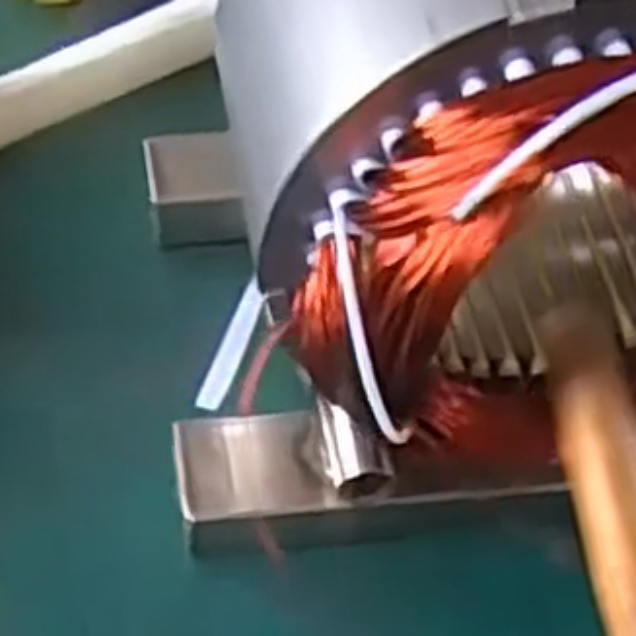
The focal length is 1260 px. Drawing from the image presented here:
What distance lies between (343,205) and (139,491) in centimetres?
14.8

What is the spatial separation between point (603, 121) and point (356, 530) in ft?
0.52

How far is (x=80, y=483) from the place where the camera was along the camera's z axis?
0.42 metres

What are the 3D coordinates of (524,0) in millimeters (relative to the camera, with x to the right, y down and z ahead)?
(46, -72, 295)

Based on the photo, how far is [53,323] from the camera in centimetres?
47.2

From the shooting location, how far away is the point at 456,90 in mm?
307

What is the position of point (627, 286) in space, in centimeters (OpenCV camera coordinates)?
(9.1, -0.9, 38.8)

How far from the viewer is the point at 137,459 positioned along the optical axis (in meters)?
0.43

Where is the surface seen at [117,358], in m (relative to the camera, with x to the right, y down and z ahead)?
(-0.074, 0.015, 0.461)

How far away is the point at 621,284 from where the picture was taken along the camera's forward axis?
1.278 feet

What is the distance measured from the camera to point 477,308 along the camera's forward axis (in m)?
0.40

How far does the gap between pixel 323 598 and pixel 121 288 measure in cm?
15.6

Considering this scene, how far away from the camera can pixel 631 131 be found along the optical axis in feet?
0.98

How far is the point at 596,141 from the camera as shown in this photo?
0.980 feet

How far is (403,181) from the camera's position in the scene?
307mm

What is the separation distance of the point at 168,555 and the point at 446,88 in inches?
7.16
